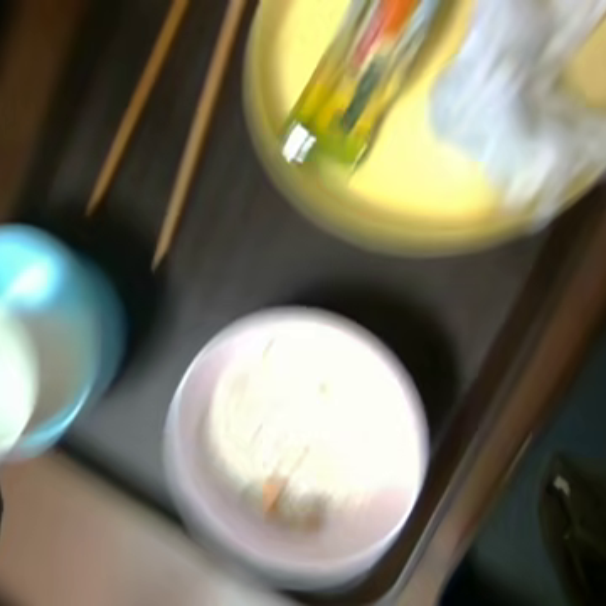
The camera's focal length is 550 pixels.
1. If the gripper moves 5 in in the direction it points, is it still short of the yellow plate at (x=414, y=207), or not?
yes
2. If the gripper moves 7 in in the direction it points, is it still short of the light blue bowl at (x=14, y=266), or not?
yes
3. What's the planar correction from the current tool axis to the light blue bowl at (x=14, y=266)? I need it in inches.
5.8 in left, 1.8 in down
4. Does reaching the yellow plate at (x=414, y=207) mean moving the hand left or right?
right
